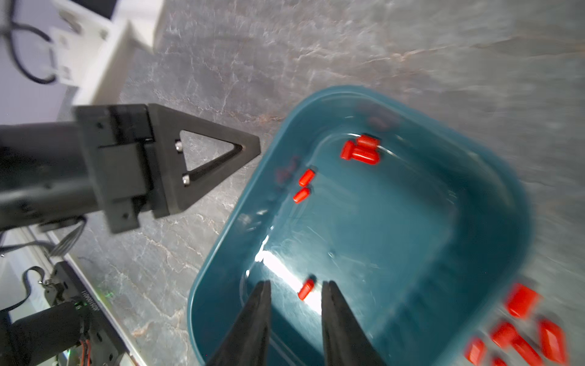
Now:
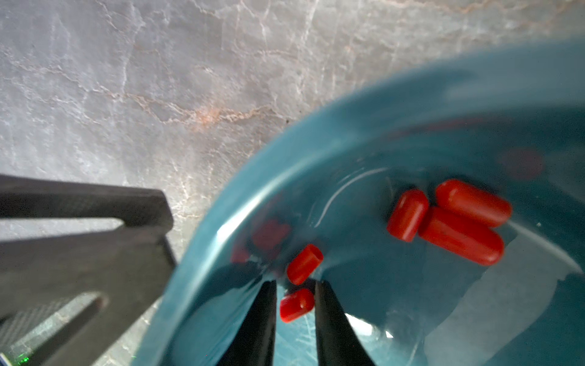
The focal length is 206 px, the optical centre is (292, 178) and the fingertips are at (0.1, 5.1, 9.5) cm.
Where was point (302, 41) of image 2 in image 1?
[307, 88]
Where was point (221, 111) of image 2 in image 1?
[271, 116]
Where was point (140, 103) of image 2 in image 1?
[231, 114]
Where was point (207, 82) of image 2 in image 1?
[266, 104]
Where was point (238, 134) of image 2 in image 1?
[278, 125]
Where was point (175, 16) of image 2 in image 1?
[253, 78]
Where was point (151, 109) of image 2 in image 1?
[236, 116]
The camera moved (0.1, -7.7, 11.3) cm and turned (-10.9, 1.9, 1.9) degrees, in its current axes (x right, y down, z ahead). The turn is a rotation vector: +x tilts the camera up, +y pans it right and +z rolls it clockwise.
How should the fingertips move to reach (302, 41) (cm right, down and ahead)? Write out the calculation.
In image 1: (307, 88)
Lens distortion: small
With the camera's turn undone = (307, 88) rotated by (10.9, -1.9, -1.9) degrees = (297, 36)
Parallax in x = 297 - 302 = -5 px, too small to triangulate
Depth by eye ~ 8.7 cm
Right of the camera ~ 0.4 cm
Down from the camera ~ -5.4 cm
Offset = (right, down, depth) - fingertips = (0.4, -5.4, 8.7) - (0.1, 5.1, 9.5) = (0.3, -10.5, -0.8) cm
Would closing now pinch that exact spot? no
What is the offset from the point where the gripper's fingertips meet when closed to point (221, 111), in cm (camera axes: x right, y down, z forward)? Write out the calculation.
In image 1: (271, 116)
Lens distortion: small
With the camera's turn undone = (271, 116) rotated by (10.9, -1.9, -1.9) degrees = (259, 71)
Parallax in y = 71 - 111 = -40 px
Pixels from centre = 71 - 178 = -107 px
Depth = (focal length * move down - pixels from centre * move ahead) / parallax = (206 * (-7.7) - (-107) * 11.3) / (-40) = (-1586.2 - (-1209.1)) / (-40) = -377.1 / (-40) = 9.4 cm
Right of the camera ~ -3.3 cm
Down from the camera ~ -2.9 cm
Offset = (right, down, depth) - fingertips = (-3.3, -2.9, 9.4) - (0.1, 5.1, 9.5) = (-3.4, -8.0, -0.1) cm
Would closing now pinch that exact spot? no
